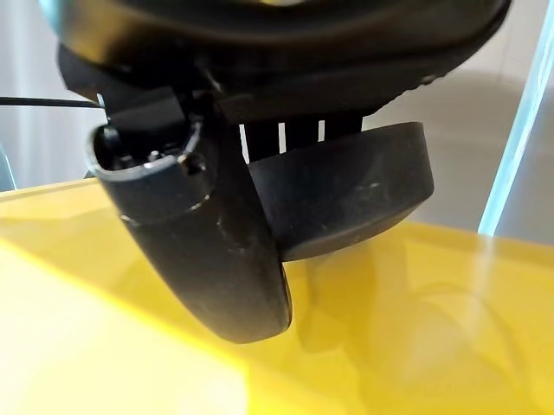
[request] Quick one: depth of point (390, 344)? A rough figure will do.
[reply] around 15 cm
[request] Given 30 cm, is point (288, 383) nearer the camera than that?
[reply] yes
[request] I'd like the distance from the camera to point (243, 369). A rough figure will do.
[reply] around 14 cm
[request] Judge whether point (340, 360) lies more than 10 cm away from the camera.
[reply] yes
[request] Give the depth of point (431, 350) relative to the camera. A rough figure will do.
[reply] around 15 cm
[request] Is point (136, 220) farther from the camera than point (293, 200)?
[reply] no
